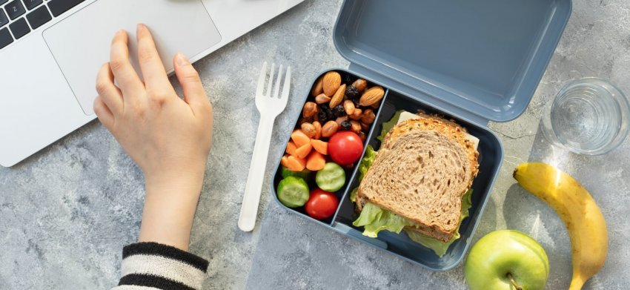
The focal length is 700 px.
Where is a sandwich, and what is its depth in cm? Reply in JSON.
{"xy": [419, 180], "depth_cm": 66.6}
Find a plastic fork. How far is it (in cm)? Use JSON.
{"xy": [262, 141], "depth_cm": 69.9}
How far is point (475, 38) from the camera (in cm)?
65.4
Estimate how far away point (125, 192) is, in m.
0.72
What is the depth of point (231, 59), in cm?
70.6
